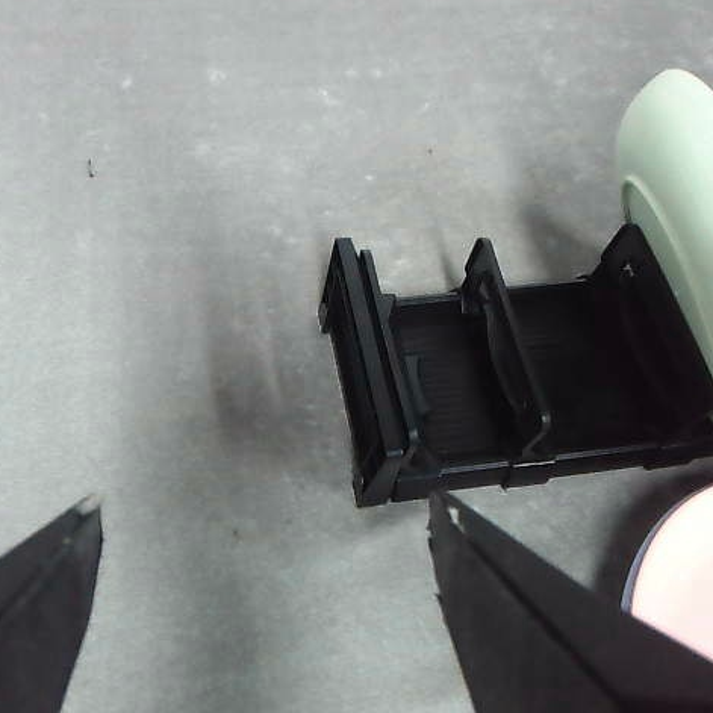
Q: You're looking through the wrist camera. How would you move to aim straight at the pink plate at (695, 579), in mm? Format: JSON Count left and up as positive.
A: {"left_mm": -215, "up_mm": -159}
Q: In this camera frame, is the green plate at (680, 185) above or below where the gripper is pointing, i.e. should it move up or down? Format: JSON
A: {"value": "up"}
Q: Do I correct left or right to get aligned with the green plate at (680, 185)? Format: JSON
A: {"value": "right"}
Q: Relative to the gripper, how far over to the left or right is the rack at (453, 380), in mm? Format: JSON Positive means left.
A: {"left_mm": -107}
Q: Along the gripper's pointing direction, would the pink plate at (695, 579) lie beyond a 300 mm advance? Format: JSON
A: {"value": false}
